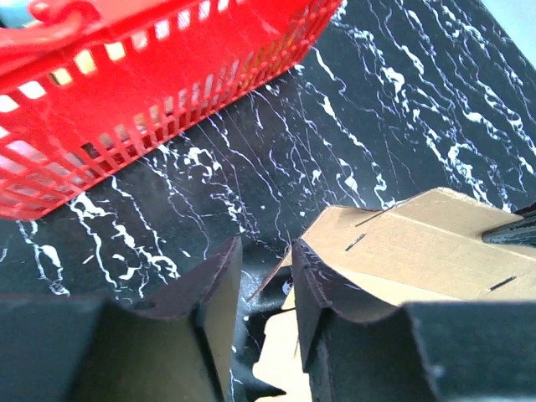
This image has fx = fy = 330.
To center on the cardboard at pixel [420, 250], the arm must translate right.
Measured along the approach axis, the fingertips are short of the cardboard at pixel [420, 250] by 74 mm.
